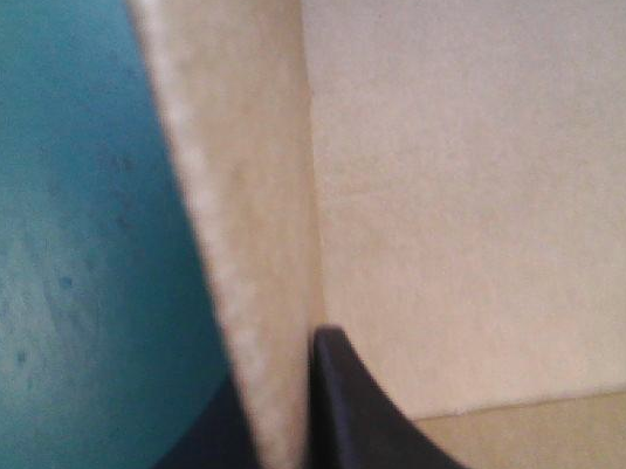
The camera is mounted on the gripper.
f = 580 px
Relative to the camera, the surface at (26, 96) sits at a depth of 17.2 cm.
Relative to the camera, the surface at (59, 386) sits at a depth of 19.1 cm.
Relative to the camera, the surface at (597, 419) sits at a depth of 19.0 cm.
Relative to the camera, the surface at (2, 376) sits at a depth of 18.8 cm.
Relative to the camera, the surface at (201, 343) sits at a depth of 19.4 cm.
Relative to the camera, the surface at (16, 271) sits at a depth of 18.2 cm.
